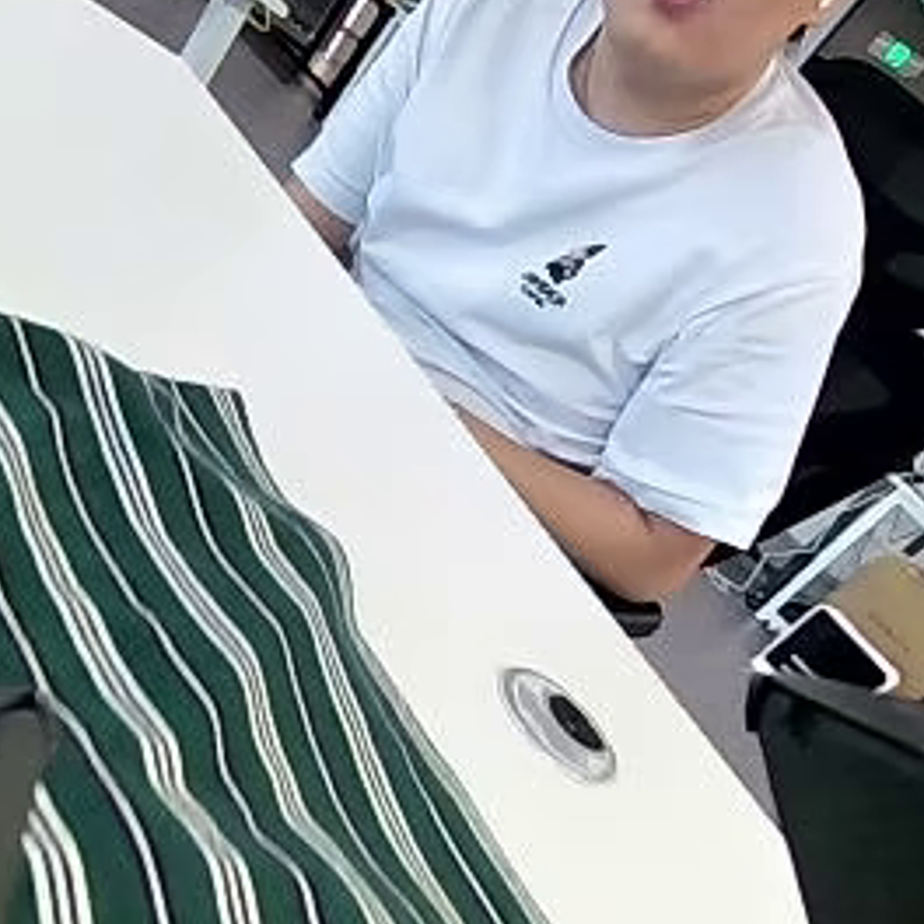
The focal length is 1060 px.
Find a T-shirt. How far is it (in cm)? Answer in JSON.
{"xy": [624, 299], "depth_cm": 83.1}
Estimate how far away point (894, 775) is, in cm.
7.5
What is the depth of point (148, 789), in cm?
23.0
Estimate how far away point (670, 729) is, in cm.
47.3
